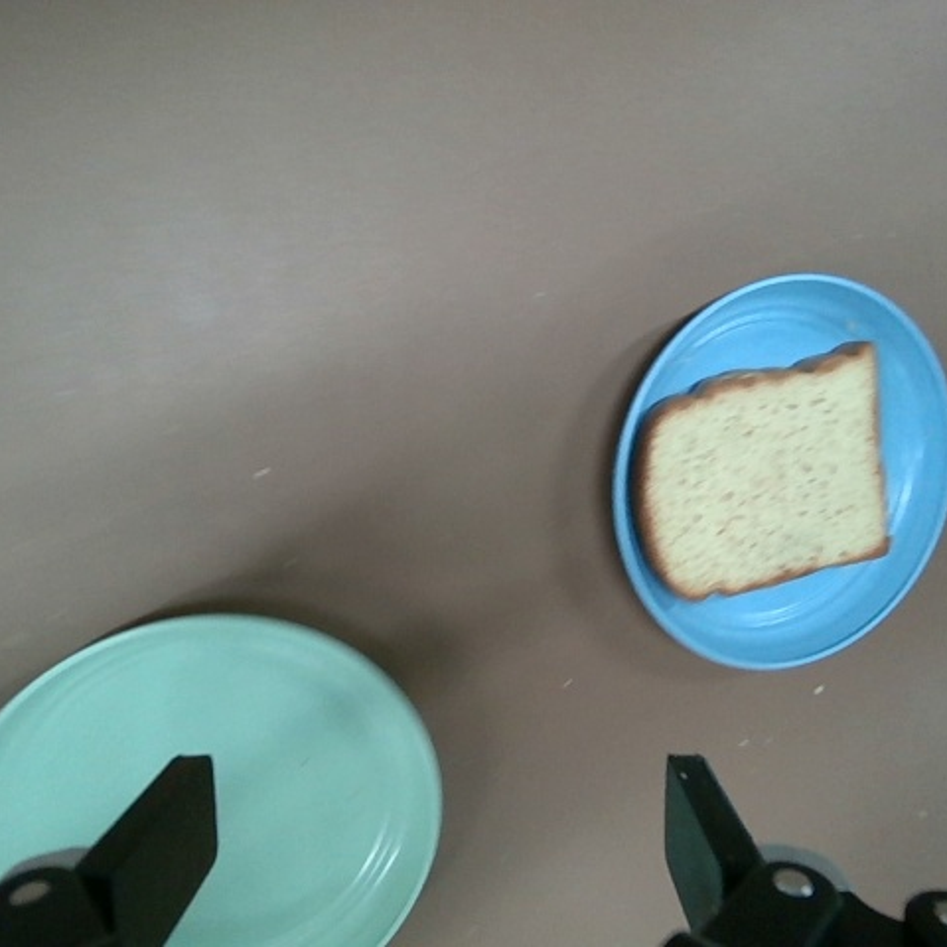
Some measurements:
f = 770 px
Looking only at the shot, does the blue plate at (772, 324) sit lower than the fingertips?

No

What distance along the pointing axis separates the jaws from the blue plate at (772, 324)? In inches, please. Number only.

9.3

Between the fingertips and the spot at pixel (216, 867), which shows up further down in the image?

The spot at pixel (216, 867)

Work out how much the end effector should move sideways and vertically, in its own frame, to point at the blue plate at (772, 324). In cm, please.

right: 15.3, then up: 12.2

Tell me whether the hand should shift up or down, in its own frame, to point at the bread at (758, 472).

up

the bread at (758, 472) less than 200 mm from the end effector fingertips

No

